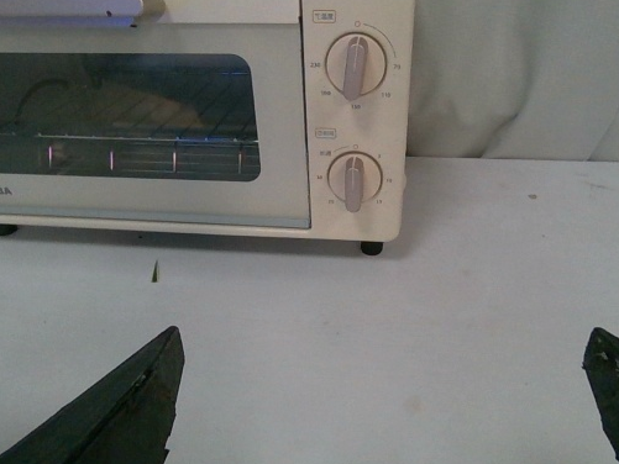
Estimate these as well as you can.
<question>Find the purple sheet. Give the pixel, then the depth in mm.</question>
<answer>I don't see the purple sheet anywhere in the frame.</answer>
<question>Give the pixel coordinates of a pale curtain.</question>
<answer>(556, 38)</answer>
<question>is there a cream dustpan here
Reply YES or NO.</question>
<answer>NO</answer>
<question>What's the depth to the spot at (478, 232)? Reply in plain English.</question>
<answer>About 408 mm from the camera.</answer>
